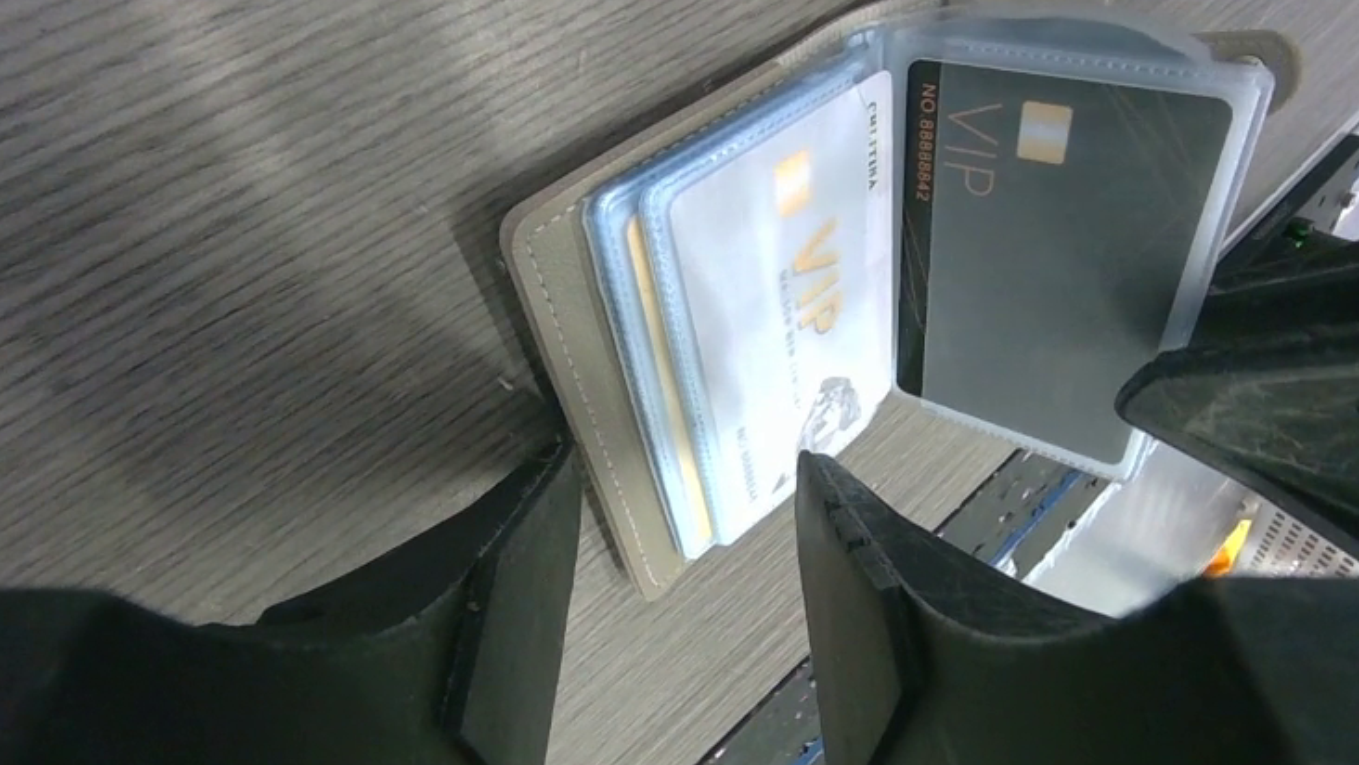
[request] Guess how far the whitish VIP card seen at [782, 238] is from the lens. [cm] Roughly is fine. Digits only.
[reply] 15
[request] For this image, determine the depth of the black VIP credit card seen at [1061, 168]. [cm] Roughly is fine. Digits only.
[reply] 14
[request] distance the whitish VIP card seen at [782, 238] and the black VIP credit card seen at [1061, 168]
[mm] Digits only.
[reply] 51
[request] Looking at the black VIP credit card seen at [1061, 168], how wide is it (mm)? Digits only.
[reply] 52
